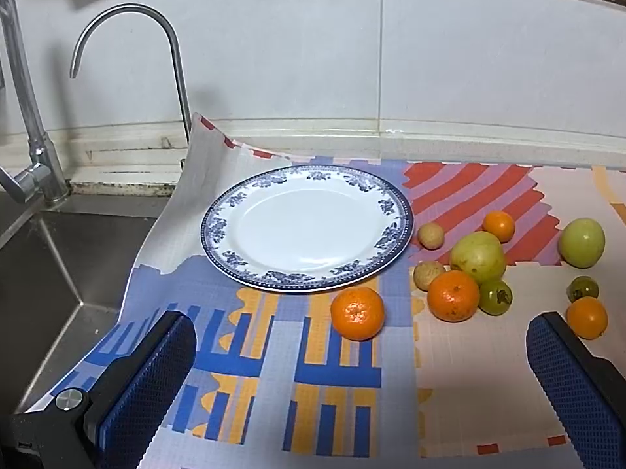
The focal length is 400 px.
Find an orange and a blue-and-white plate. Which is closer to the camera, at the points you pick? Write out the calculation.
Orange: pixel (356, 309), depth ~ 28.2 cm
Blue-and-white plate: pixel (291, 229), depth ~ 40.9 cm
Compare the depths: 28.2 < 40.9
Closer to the camera: orange
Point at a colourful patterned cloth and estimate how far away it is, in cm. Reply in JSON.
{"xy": [407, 466], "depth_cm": 20.7}
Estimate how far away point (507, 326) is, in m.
0.303
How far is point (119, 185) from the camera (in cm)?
50.4
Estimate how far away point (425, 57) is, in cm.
46.6
